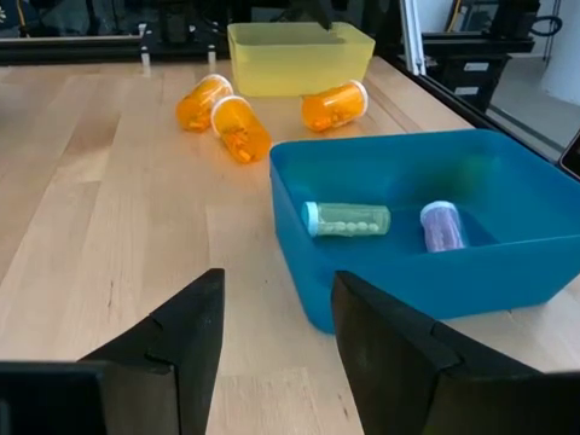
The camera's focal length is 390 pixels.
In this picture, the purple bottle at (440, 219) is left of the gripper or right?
right
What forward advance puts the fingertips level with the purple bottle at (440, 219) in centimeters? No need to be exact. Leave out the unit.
17
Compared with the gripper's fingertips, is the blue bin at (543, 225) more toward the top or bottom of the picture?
top
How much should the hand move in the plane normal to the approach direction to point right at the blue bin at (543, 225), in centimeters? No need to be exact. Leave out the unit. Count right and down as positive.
(19, 4)
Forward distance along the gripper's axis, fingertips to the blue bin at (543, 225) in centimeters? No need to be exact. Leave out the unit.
15
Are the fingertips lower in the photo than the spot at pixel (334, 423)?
no
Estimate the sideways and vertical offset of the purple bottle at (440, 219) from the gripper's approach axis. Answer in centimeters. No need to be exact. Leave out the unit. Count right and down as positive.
(13, 4)
